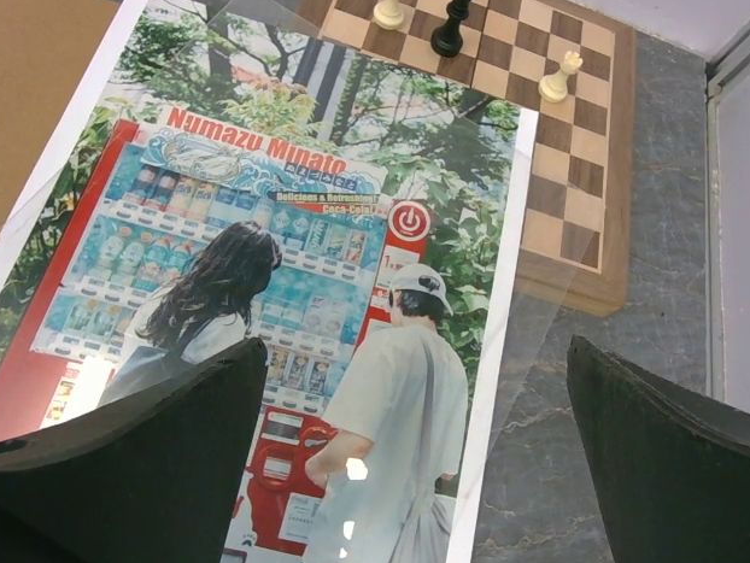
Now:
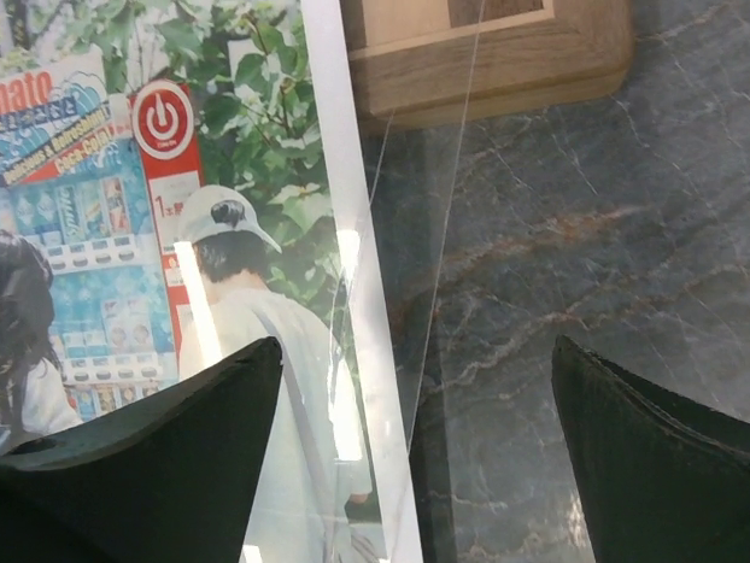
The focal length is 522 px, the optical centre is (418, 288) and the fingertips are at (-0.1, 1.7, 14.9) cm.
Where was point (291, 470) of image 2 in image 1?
[407, 447]
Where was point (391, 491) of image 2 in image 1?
[468, 478]
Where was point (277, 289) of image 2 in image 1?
[442, 334]
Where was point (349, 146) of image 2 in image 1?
[508, 282]
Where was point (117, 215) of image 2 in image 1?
[353, 252]
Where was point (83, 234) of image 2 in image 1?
[321, 251]
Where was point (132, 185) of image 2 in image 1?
[373, 241]
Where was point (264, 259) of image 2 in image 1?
[441, 315]
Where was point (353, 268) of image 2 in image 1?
[487, 341]
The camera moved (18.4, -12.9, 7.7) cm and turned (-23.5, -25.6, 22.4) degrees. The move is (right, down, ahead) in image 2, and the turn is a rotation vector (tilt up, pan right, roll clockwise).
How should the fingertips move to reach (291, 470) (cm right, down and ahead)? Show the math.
Match in image 1: (407, 447)
Lens distortion: small
Without the rotation = (407, 447) rotated by (23.5, 25.6, -22.4) degrees = (673, 177)
Disparity in x = 673 - 291 = 382 px
Pixels from centre = 673 - 418 = 255 px
Depth = (focal length * move right - pixels from centre * move ahead) / disparity = (522 * 18.4 - 255 * 7.7) / 382 = (9604.8 - 1963.5) / 382 = 7641.3 / 382 = 20.0 cm
Right of the camera = (x - centre x) * depth / focal length = (291 - 418) * 20.0 / 522 = -4.9 cm
Down from the camera = (y - centre y) * depth / focal length = (470 - 288) * 20.0 / 522 = 7.0 cm
Offset = (right, down, depth) - fingertips = (-4.9, 7.0, 20.0) - (-0.1, 1.7, 14.9) = (-4.8, 5.3, 5.1) cm
Between the fingers? no
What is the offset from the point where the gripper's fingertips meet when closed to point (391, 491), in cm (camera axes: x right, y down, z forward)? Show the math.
Match in image 1: (468, 478)
Lens distortion: small
Without the rotation = (468, 478) rotated by (23.5, 25.6, -22.4) degrees = (757, 183)
Disparity in x = 757 - 391 = 366 px
Pixels from centre = 757 - 418 = 339 px
Depth = (focal length * move right - pixels from centre * move ahead) / disparity = (522 * 18.4 - 339 * 7.7) / 366 = (9604.8 - 2610.3) / 366 = 6994.5 / 366 = 19.1 cm
Right of the camera = (x - centre x) * depth / focal length = (391 - 418) * 19.1 / 522 = -1.0 cm
Down from the camera = (y - centre y) * depth / focal length = (491 - 288) * 19.1 / 522 = 7.4 cm
Offset = (right, down, depth) - fingertips = (-1.0, 7.4, 19.1) - (-0.1, 1.7, 14.9) = (-0.9, 5.7, 4.2) cm
Between the fingers? no
